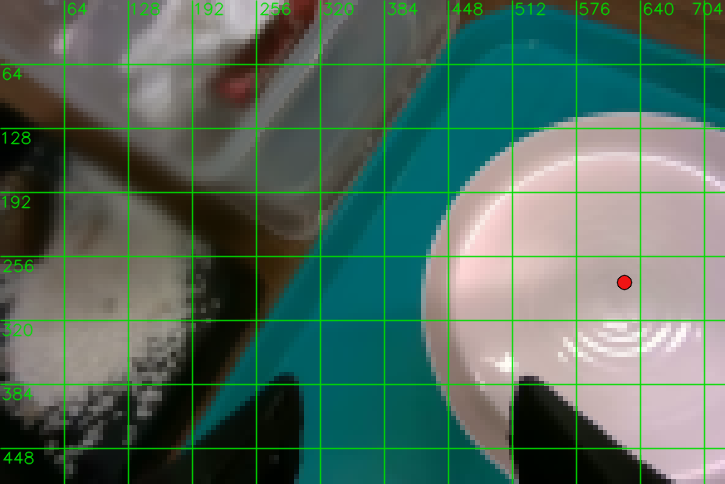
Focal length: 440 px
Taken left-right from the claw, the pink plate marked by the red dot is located 10.9 cm to the right.
